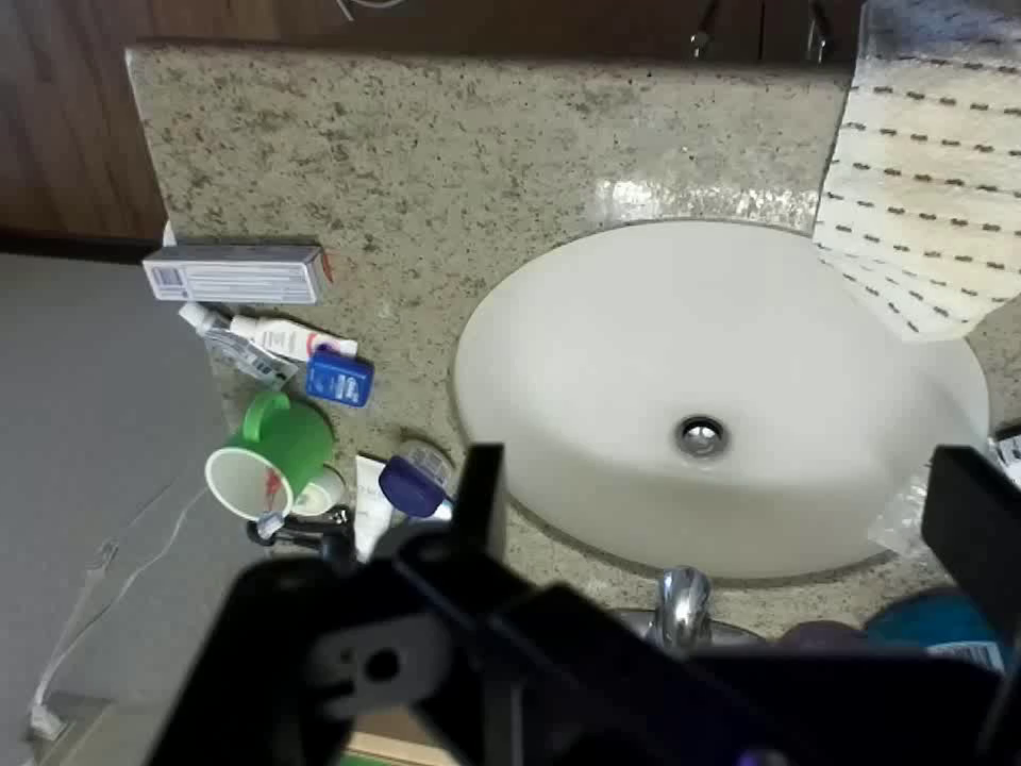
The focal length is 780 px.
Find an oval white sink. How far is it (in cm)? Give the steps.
Position in the image: (605, 352)
Edge pixels: (453, 361), (988, 438)
Size in pixels = √((988 − 453)² + (438 − 361)²) = 541 px
Actual size ≈ 41.4 cm
Distance = focal length × actual size ÷ size in pixels = 780 × 41.4 ÷ 541 = 59.7 cm
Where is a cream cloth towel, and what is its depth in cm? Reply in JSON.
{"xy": [987, 202], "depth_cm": 46.1}
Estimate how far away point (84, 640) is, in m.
0.96
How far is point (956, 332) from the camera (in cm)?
52.4
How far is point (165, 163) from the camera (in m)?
0.59
